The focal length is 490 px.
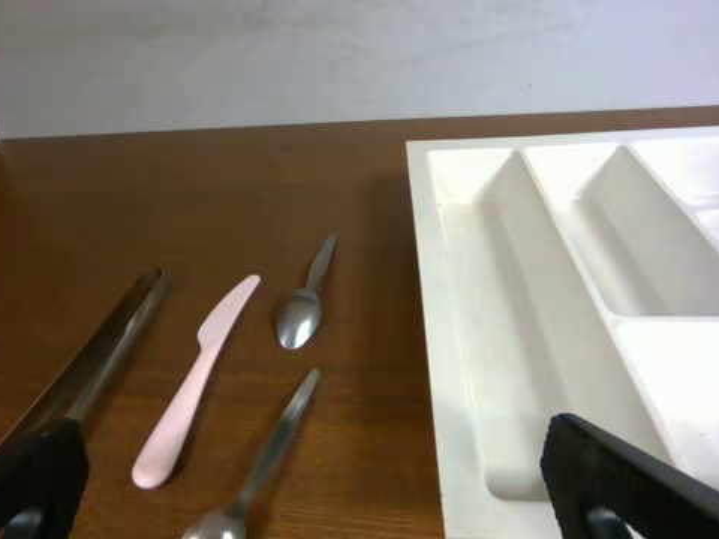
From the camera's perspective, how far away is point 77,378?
293 mm

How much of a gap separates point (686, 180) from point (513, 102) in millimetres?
219

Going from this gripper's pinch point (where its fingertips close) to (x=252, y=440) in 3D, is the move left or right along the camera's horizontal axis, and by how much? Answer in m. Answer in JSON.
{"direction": "left", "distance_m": 0.050}

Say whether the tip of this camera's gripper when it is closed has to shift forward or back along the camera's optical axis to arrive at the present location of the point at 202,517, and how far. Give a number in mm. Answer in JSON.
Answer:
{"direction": "forward", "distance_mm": 137}

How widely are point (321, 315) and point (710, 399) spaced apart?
22.6 centimetres

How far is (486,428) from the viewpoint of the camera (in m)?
0.27

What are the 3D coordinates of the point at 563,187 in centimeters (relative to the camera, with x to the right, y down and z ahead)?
(17.4, -7.0, 43.3)

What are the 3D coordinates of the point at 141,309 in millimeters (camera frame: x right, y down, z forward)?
(-158, 29, 339)

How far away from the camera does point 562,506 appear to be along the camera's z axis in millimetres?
93

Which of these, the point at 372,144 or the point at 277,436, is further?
the point at 372,144

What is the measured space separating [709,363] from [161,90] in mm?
593

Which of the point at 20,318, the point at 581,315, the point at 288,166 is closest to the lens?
the point at 581,315

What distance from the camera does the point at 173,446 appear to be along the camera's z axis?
25.8cm

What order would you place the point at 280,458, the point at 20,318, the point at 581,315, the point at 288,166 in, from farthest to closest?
1. the point at 288,166
2. the point at 20,318
3. the point at 581,315
4. the point at 280,458

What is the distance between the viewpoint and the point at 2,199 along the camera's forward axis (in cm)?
49.5

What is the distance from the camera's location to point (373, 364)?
0.30 metres

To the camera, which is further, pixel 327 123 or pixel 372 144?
pixel 327 123

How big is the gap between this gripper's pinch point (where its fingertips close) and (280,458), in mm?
177

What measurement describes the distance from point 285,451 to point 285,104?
0.45 meters

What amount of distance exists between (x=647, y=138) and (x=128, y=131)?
578 millimetres

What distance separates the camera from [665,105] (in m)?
0.58

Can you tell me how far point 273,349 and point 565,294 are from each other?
18.2cm

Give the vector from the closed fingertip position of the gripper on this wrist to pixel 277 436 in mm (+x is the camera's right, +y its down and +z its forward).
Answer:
(-36, 58, 169)

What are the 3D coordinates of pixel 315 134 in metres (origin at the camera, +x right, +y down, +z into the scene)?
(-0.054, -0.161, 0.576)

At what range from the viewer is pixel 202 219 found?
1.453 ft

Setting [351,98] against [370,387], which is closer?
[370,387]

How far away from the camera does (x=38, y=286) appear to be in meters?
0.38
